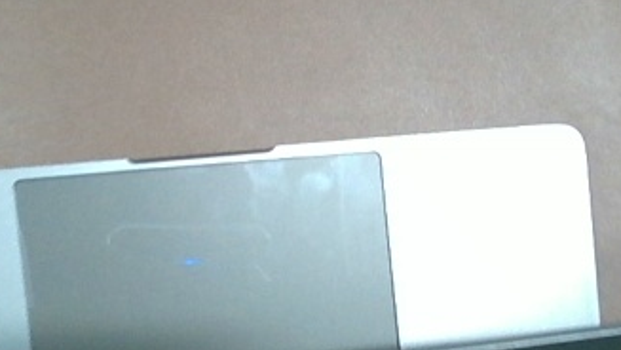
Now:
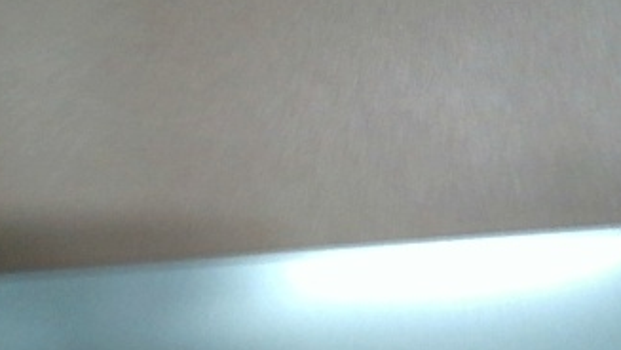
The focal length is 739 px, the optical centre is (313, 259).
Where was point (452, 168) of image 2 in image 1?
[353, 85]
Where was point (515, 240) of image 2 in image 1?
[414, 148]
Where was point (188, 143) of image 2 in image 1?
[112, 65]
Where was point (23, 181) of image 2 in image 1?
out of view
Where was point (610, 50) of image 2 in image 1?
out of view
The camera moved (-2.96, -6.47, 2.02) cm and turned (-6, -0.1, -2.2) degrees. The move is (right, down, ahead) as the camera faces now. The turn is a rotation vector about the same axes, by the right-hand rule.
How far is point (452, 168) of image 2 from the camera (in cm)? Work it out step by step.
Match in image 1: (353, 85)
Lens distortion: small
Corrected for the turn = (353, 85) rotated by (6, 0.1, 2.2) degrees = (364, 3)
Disparity in y = 3 - 168 = -165 px
Pixels from centre = 3 - 259 = -256 px
Depth = (focal length * move down - pixels from centre * move ahead) / disparity = (739 * (-6.47) - (-256) * 2.02) / (-165) = (-4781.33 - (-517.12)) / (-165) = -4264.21 / (-165) = 25.8 cm
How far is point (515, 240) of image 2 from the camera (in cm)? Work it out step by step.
Match in image 1: (414, 148)
Lens distortion: small
Corrected for the turn = (414, 148) rotated by (6, 0.1, 2.2) degrees = (423, 71)
Disparity in y = 71 - 240 = -169 px
Pixels from centre = 71 - 259 = -188 px
Depth = (focal length * move down - pixels from centre * move ahead) / disparity = (739 * (-6.47) - (-188) * 2.02) / (-169) = (-4781.33 - (-379.76)) / (-169) = -4401.57 / (-169) = 26.0 cm
